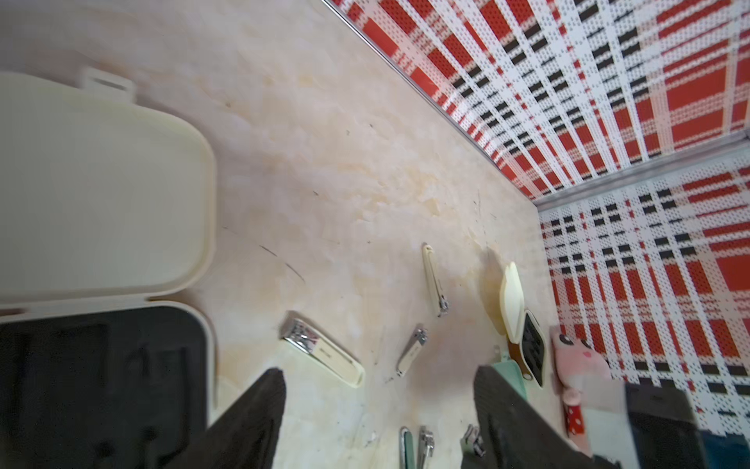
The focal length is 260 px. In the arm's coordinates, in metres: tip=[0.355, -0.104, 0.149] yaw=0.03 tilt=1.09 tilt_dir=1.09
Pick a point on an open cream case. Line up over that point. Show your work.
Open cream case: at (102, 183)
Spot straight below the gripper: (249, 369)
Error right in the image ≈ -0.101 m
Error up in the image ≈ 0.089 m
Image right, in the arm's axes = (cos(yaw), sin(yaw)) = (cos(0.03), sin(0.03)) = (1.000, 0.030)
Image up, in the arm's axes = (-sin(yaw), cos(yaw)) = (-0.030, 1.000)
Move = error right × image right + error up × image up = -0.101 × (1.000, 0.030) + 0.089 × (-0.030, 1.000) = (-0.104, 0.086) m
Goal = tip + move = (0.355, -0.104) + (-0.104, 0.086) = (0.251, -0.018) m
Length of the move = √((-0.104)² + 0.086²) = 0.135 m
Lined up already (within 0.02 m)? 0.135 ≥ 0.02, so no
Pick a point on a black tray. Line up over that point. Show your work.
Black tray: at (102, 386)
Spot straight below the gripper: (249, 369)
Error right in the image ≈ -0.073 m
Error up in the image ≈ -0.004 m
Image right, in the arm's axes = (cos(yaw), sin(yaw)) = (cos(0.03), sin(0.03)) = (1.000, 0.030)
Image up, in the arm's axes = (-sin(yaw), cos(yaw)) = (-0.030, 1.000)
Move = error right × image right + error up × image up = -0.073 × (1.000, 0.030) + (-0.004) × (-0.030, 1.000) = (-0.073, -0.006) m
Goal = tip + move = (0.355, -0.104) + (-0.073, -0.006) = (0.282, -0.110) m
Length of the move = √((-0.073)² + (-0.006)²) = 0.073 m
Lined up already (within 0.02 m)? 0.073 ≥ 0.02, so no
